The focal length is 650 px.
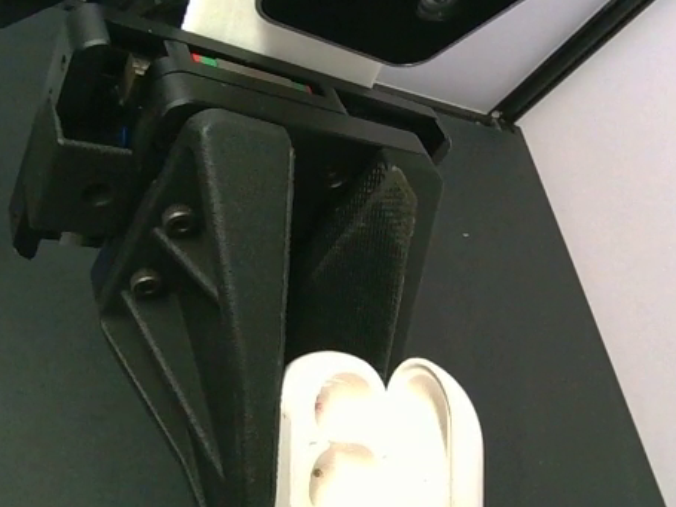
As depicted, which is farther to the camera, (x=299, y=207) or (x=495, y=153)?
(x=495, y=153)

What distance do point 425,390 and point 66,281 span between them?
0.405 m

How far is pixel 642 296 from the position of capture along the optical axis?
78.7 cm

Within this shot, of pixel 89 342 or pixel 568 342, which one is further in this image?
pixel 568 342

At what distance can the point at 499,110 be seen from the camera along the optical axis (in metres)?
0.995

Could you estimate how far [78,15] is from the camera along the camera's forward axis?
12.7cm

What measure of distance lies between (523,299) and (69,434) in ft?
1.725

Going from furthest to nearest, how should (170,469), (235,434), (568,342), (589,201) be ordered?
(589,201)
(568,342)
(170,469)
(235,434)

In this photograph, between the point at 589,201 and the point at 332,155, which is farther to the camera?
the point at 589,201

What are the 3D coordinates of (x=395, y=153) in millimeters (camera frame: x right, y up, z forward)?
(14, 23, 150)

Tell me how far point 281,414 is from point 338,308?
3.2 cm

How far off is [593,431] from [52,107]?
71.7 cm

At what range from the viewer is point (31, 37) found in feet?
1.876

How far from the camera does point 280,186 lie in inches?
5.12

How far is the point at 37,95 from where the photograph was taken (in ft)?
1.790

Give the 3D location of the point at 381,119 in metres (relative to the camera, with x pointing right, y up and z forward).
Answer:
(0.011, 0.034, 0.168)

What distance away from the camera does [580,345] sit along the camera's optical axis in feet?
2.551

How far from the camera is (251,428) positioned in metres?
0.125

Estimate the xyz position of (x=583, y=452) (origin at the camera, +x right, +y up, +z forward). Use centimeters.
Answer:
(27.2, -22.0, 68.5)

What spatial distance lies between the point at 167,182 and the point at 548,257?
2.534 ft

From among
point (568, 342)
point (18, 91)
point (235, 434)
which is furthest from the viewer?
point (568, 342)

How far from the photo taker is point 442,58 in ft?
2.898

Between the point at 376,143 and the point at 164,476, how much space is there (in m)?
0.371
